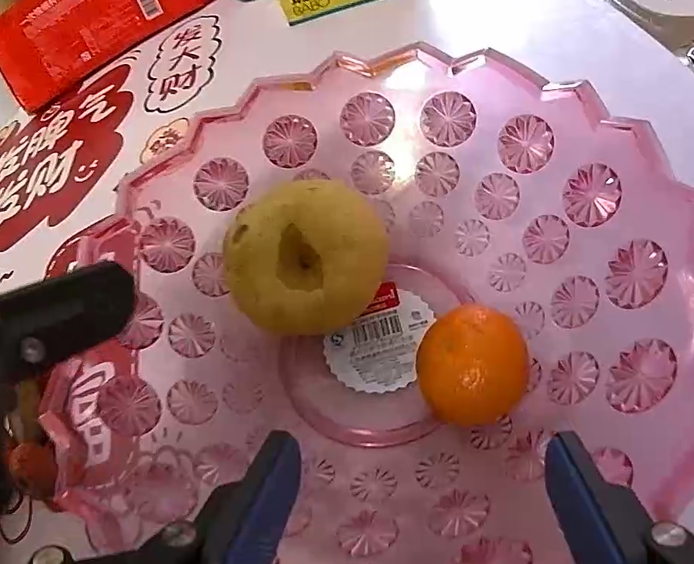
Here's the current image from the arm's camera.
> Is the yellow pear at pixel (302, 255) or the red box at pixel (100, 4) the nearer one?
Pretty sure it's the yellow pear.
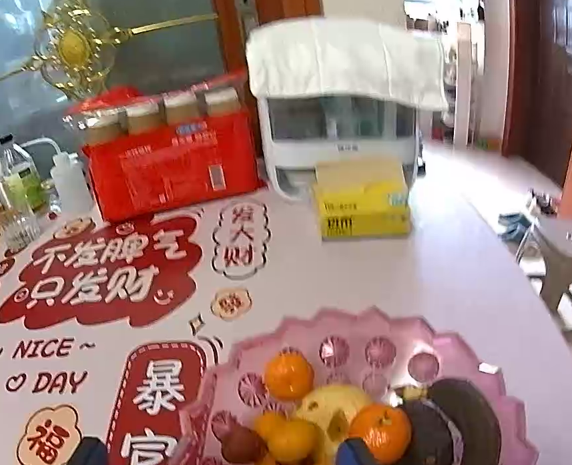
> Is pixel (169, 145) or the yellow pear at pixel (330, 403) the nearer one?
Pretty sure it's the yellow pear at pixel (330, 403).
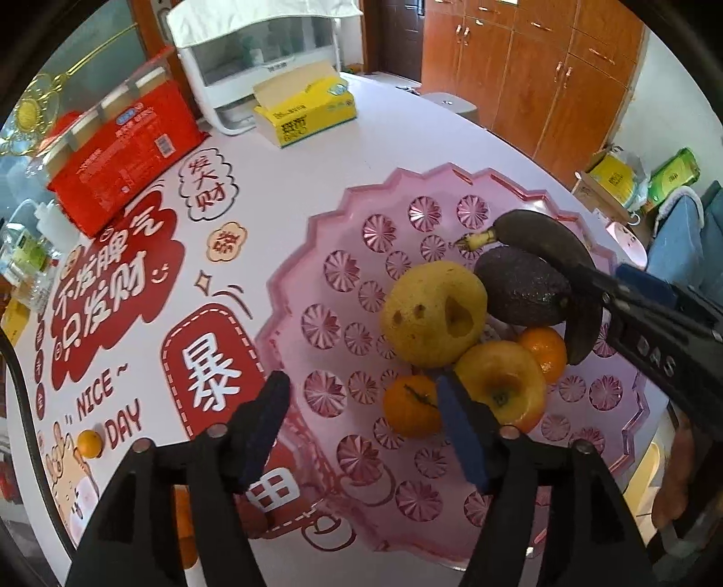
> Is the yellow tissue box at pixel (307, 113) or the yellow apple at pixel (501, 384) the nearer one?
Pretty sure it's the yellow apple.
